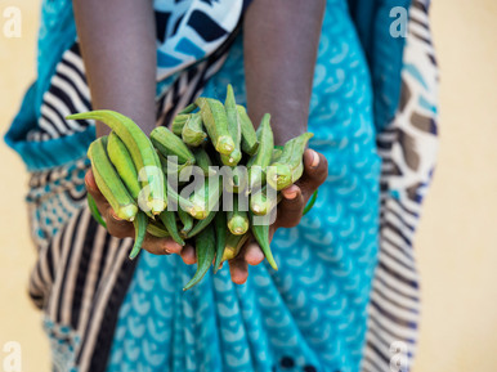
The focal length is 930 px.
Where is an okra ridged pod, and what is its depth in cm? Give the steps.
Position in the image: (137, 153)
Edge pixels: (106, 111), (166, 206)
Span in the image = √((166 - 106)² + (206 - 111)²) = 112 px
Physical span ≈ 10.5 cm
Depth = focal length · physical span / span in the image = 930 · 10.5 / 112 = 87.2 cm
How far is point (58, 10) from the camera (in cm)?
113.4
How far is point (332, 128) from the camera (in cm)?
111.5
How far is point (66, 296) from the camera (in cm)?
117.7
